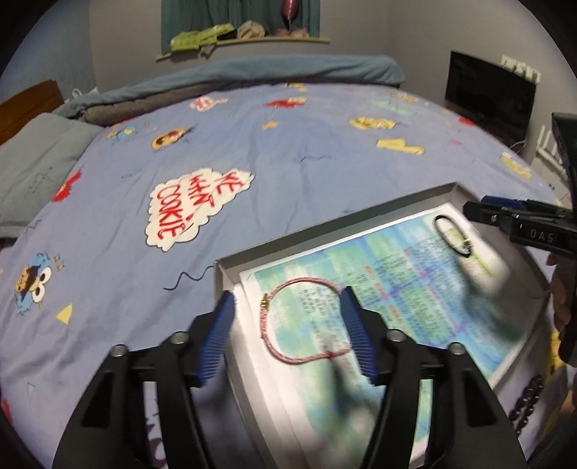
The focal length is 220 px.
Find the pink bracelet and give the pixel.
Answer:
(301, 320)

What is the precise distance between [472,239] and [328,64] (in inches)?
41.40

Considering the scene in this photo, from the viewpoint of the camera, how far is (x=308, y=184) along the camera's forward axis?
27.5cm

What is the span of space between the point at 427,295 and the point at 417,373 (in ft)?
0.445

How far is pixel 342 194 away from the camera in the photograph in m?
0.260

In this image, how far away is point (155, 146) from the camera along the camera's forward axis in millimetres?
417

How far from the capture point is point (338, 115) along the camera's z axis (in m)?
0.484

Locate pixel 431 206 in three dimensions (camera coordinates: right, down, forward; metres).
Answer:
(0.171, -0.038, 0.225)

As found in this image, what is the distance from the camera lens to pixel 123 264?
0.642ft

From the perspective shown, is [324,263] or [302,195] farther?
[302,195]

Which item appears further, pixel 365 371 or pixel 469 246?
pixel 469 246

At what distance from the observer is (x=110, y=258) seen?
0.657 ft

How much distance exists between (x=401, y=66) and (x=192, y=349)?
8.208ft

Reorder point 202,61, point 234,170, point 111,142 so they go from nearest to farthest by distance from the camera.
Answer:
point 234,170 → point 111,142 → point 202,61

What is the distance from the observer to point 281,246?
0.182m

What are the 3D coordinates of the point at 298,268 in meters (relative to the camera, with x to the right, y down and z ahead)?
(0.008, 0.026, 0.187)

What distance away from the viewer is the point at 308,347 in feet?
0.481

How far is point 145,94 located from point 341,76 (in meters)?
0.910
